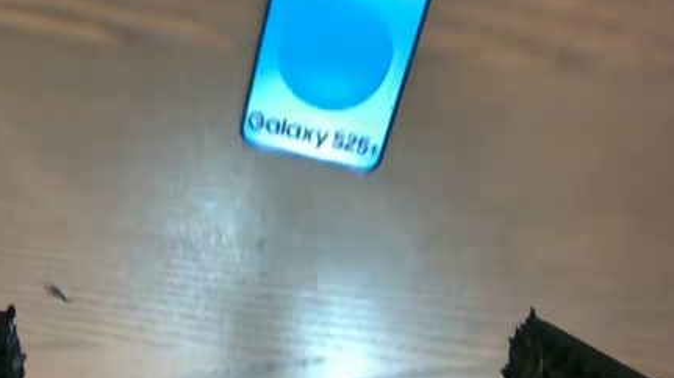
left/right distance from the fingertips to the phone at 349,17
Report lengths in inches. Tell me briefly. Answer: Looks like 1.5 inches to the right.
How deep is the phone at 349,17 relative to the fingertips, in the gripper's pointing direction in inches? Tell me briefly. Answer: That'd be 7.0 inches.
